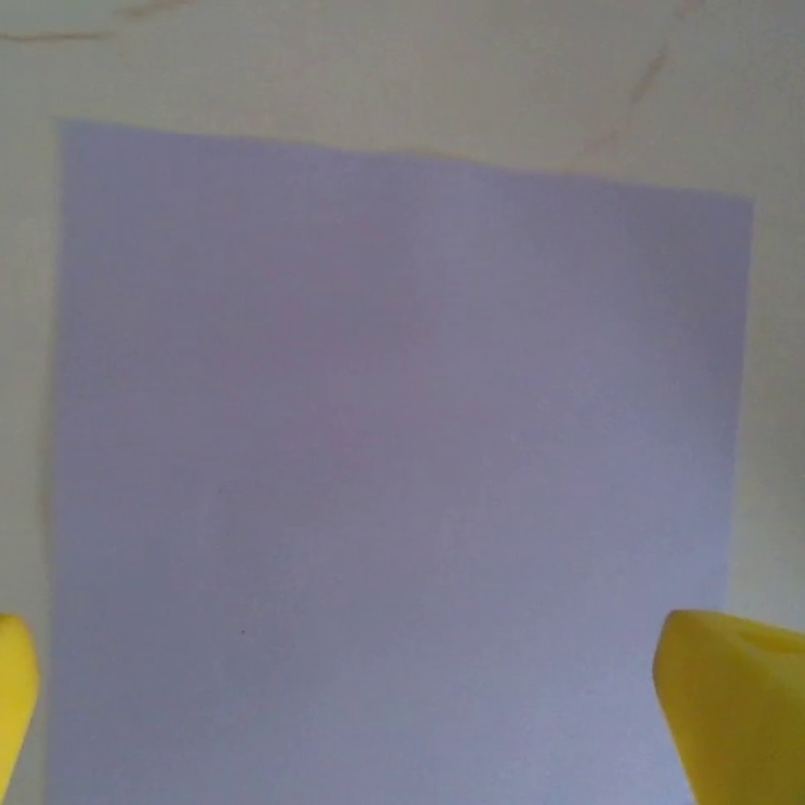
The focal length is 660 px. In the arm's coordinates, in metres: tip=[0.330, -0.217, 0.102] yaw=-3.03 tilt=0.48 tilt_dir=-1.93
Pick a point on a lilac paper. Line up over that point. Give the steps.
Lilac paper: pixel (396, 411)
Where the gripper would land: (271, 529)
Gap right in the image ≈ 0.033 m
Gap up in the image ≈ 0.029 m
Image right, in the arm's axes = (cos(yaw), sin(yaw)) = (cos(-3.03), sin(-3.03)) = (-0.994, -0.111)
Image up, in the arm's axes = (-sin(yaw), cos(yaw)) = (0.111, -0.994)
Move = gap right * image right + gap up * image up = 0.033 * (-0.994, -0.111) + 0.029 * (0.111, -0.994) = (-0.030, -0.032) m
Goal = tip + move = (0.330, -0.217) + (-0.030, -0.032) = (0.300, -0.249) m
Distance to move = sqrt((-0.030)^2 + (-0.032)^2) = 0.044 m
Already lined up (within 0.02 m)? 0.044 >= 0.02, so no
